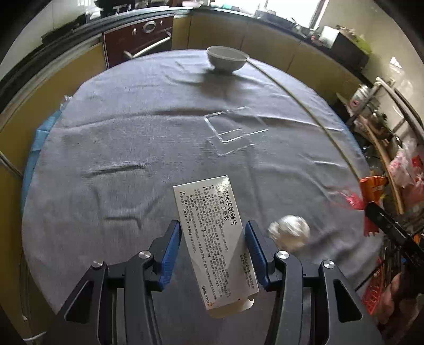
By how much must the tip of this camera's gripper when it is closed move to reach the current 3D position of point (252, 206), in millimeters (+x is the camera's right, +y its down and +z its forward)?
(55, -2, 78)

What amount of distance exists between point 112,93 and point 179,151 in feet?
0.782

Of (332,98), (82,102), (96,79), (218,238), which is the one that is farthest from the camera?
(332,98)

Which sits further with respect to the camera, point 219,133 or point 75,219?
point 219,133

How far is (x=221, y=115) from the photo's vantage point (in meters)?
0.280

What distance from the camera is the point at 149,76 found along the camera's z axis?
0.322 meters

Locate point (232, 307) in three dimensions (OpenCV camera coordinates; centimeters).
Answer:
(1.6, 9.8, 9.9)

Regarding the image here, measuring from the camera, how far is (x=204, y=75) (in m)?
0.347

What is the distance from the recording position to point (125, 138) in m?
0.227

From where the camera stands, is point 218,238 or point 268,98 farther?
point 268,98

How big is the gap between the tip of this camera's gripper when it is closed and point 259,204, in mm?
104

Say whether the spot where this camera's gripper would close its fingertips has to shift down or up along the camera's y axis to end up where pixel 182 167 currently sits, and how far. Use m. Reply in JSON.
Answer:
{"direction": "up", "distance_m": 0.054}

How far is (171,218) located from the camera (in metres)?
0.186

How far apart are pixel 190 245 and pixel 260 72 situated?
537 millimetres

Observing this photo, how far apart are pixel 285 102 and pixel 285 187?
25.3 cm

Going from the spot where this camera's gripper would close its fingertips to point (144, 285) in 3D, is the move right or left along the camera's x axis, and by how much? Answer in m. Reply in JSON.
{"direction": "left", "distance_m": 0.029}

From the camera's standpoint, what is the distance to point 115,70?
13.04 inches

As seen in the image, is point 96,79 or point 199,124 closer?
point 199,124

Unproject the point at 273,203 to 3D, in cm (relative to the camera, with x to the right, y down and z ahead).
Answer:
(8.7, 3.0, 21.5)

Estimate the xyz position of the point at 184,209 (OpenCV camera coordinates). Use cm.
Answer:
(-2.0, 2.0, 11.7)

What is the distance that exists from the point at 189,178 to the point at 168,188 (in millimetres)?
30

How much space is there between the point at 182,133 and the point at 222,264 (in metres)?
0.202

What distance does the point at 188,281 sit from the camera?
156 mm

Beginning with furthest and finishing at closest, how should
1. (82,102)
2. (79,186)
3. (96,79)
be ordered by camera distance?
1. (96,79)
2. (82,102)
3. (79,186)

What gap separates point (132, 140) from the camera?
0.745ft

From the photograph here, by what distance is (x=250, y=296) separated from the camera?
0.329ft
